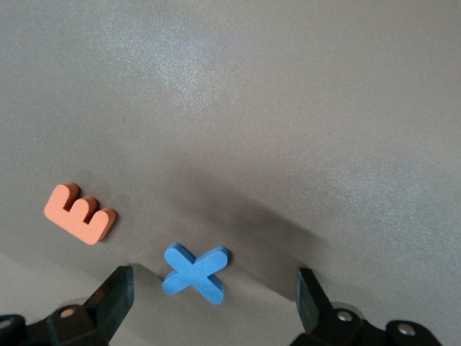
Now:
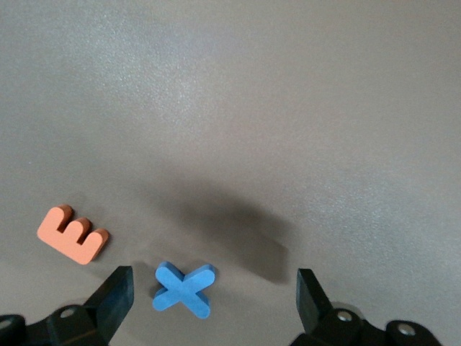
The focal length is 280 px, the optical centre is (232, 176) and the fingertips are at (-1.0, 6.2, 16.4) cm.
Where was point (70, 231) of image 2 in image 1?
[77, 209]
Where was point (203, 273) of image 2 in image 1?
[215, 255]
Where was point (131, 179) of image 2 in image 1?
[138, 156]
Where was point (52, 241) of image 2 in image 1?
[58, 219]
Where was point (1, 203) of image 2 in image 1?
[9, 182]
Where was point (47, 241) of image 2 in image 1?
[53, 220]
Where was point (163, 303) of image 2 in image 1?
[173, 286]
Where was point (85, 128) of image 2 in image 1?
[93, 109]
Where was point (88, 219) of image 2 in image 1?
[95, 198]
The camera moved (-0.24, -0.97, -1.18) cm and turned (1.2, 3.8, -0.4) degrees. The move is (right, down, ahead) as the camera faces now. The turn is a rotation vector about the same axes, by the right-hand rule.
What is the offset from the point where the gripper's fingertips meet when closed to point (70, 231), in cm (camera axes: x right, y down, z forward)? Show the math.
Match in image 1: (77, 209)
Lens distortion: small
Without the rotation = (77, 209) rotated by (-1.2, -3.8, 0.4) degrees = (51, 215)
Shift in x = 51 − 70 = -19 px
Pixels from centre = 51 − 232 = -181 px
Depth = (focal length × move right − pixels from centre × move ahead) ÷ shift = (280 × (-0.24) − (-181) × (-1.18)) ÷ (-19) = (-67.2 − 213.58) ÷ (-19) = -280.78 ÷ (-19) = 14.8 cm
Right of the camera = (x − centre x) × depth ÷ focal length = (70 − 232) × 14.8 ÷ 280 = -8.6 cm
Down from the camera = (y − centre y) × depth ÷ focal length = (231 − 176) × 14.8 ÷ 280 = 2.9 cm
Offset = (right, down, depth) − fingertips = (-8.6, 2.9, 14.8) − (-1.0, 6.2, 16.4) = (-7.6, -3.3, -1.6) cm
Between the fingers? no
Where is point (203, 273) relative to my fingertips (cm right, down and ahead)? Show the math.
Match in image 1: (215, 255)
Lens distortion: small
Without the rotation = (215, 255) rotated by (-1.2, -3.8, 0.4) degrees = (196, 262)
Shift in y = 262 − 273 = -11 px
Pixels from centre = 262 − 176 = 86 px
Depth = (focal length × move down − pixels from centre × move ahead) ÷ shift = (280 × (-0.97) − 86 × (-1.18)) ÷ (-11) = (-271.6 − (-101.48)) ÷ (-11) = -170.12 ÷ (-11) = 15.5 cm
Right of the camera = (x − centre x) × depth ÷ focal length = (203 − 232) × 15.5 ÷ 280 = -1.6 cm
Down from the camera = (y − centre y) × depth ÷ focal length = (273 − 176) × 15.5 ÷ 280 = 5.4 cm
Offset = (right, down, depth) − fingertips = (-1.6, 5.4, 15.5) − (-1.0, 6.2, 16.4) = (-0.6, -0.8, -0.9) cm
Between the fingers? yes
